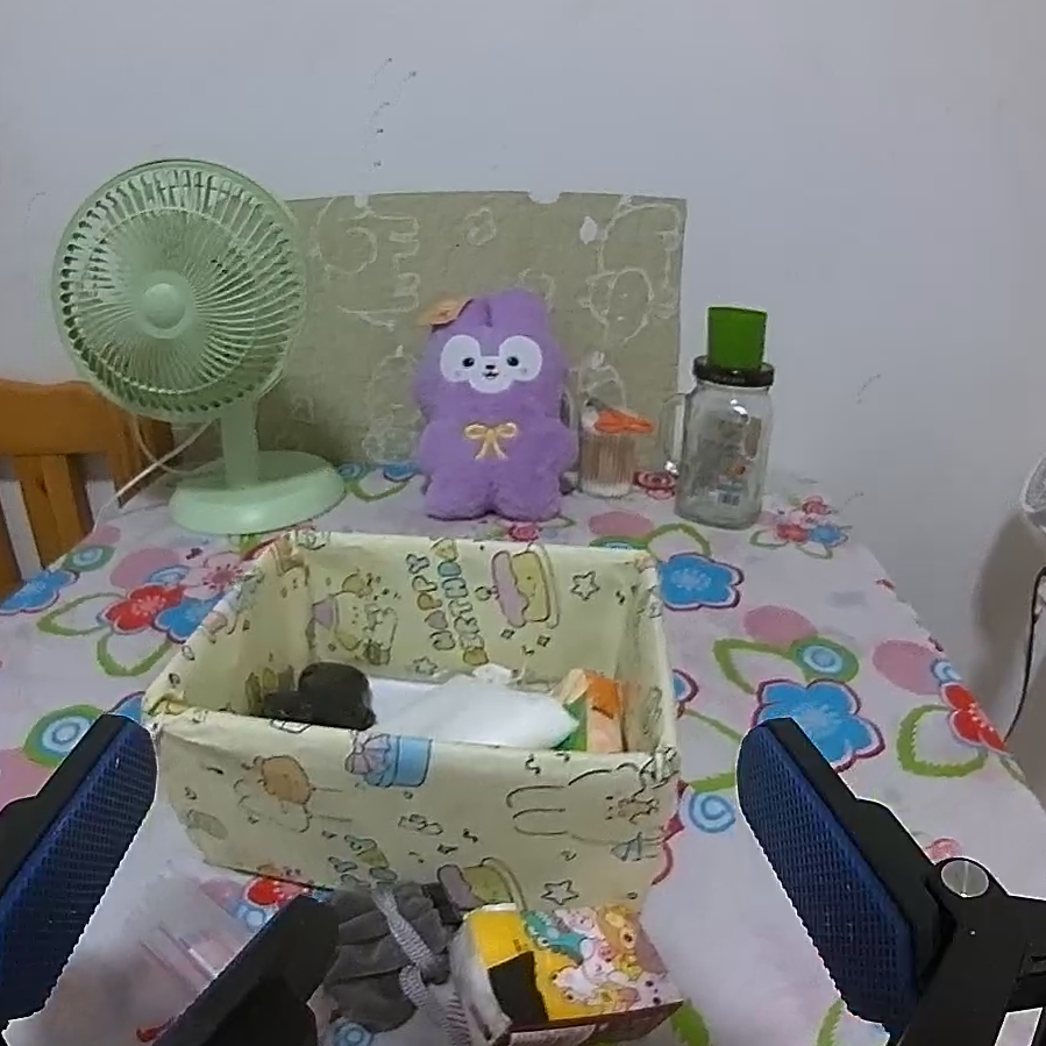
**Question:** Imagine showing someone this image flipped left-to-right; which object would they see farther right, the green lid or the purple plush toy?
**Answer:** the purple plush toy

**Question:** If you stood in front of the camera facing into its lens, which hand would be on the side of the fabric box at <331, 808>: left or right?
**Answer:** right

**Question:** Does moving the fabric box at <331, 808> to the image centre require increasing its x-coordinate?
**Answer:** yes

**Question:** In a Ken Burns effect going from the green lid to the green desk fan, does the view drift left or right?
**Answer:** left

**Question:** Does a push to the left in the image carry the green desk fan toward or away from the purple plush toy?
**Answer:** away from

